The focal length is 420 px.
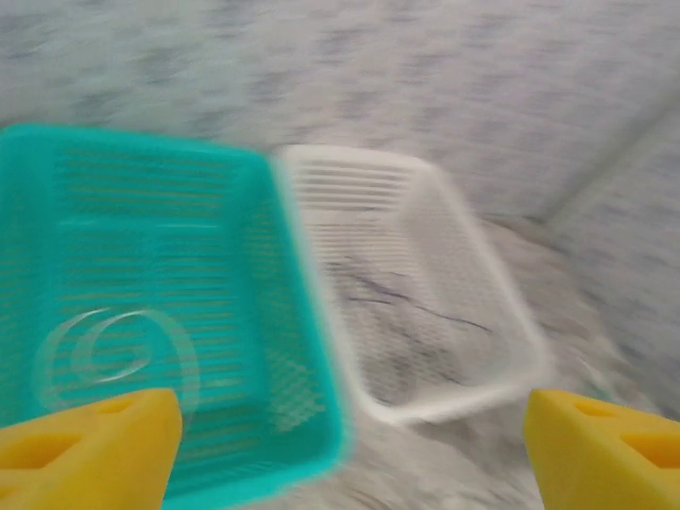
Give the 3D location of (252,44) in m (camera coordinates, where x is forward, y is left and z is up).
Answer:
(0.427, 0.096, 0.218)

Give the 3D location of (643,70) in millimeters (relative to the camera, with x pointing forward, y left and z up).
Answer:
(628, -454, 282)

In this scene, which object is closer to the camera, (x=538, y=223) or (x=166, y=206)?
(x=166, y=206)

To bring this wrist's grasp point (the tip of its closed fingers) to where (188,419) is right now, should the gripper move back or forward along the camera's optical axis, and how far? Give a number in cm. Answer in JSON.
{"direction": "forward", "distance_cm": 28.9}

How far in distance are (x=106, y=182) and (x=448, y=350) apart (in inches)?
17.95

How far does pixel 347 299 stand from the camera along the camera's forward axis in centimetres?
53.8

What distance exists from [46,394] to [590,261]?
89.3 cm

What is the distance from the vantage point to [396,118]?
566 mm

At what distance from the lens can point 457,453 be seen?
18.82 inches

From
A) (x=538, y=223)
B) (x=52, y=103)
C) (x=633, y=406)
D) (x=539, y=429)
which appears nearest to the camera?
(x=539, y=429)

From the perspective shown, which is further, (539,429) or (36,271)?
(36,271)

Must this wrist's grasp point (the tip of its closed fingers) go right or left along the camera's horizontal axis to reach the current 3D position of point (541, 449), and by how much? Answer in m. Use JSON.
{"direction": "right", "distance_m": 0.040}

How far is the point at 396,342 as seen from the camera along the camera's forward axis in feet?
1.732

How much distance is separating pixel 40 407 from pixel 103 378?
4.9 cm

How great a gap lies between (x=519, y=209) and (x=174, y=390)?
2.447 feet

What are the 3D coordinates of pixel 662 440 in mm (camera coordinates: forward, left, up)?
(70, -54, -32)

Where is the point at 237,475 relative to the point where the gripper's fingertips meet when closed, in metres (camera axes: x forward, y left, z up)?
(0.216, 0.082, -0.129)

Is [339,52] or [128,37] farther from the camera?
[339,52]

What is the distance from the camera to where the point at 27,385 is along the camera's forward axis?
1.115 feet

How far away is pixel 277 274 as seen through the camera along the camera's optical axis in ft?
1.412

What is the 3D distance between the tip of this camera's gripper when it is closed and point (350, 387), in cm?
28.0

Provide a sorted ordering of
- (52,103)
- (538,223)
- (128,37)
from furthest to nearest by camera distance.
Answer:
(538,223), (52,103), (128,37)

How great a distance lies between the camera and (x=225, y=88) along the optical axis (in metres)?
0.459

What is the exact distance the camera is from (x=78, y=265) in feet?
1.395

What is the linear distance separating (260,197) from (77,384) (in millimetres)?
258

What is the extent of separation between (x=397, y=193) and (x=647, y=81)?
0.436 m

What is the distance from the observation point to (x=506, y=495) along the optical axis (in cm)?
47.1
